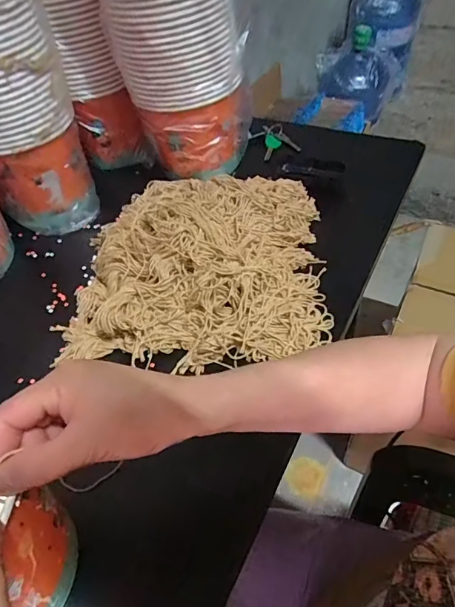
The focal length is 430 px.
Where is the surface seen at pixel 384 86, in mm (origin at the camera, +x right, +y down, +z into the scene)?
(627, -868, 1720)

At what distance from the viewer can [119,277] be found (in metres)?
0.53

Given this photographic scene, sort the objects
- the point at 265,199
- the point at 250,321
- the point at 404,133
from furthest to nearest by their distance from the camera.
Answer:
the point at 404,133 → the point at 265,199 → the point at 250,321

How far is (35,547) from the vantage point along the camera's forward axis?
0.885ft

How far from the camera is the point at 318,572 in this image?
49.0 centimetres

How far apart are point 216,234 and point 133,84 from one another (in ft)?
0.88

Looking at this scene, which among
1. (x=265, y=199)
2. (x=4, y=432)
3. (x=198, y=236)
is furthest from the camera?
(x=265, y=199)

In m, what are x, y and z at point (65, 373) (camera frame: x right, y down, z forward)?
(-0.094, 0.041, 0.250)

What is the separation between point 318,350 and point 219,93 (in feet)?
1.42

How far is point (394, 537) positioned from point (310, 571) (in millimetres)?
106

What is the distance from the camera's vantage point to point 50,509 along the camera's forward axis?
305 mm

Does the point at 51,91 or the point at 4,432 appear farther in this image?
the point at 51,91

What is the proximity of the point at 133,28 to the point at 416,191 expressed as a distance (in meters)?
1.59

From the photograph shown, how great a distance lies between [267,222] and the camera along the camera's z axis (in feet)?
1.81

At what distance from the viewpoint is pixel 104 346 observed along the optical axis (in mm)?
483

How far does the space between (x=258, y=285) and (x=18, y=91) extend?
384mm

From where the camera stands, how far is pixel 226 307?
0.49m

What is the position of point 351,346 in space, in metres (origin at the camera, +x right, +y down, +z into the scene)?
(0.097, 0.034, 0.336)

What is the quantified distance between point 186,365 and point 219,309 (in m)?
0.07

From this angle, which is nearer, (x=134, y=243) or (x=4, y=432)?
(x=4, y=432)

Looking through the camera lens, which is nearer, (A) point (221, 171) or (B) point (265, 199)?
(B) point (265, 199)

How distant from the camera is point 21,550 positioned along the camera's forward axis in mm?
256

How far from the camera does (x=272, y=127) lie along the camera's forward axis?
0.76 m
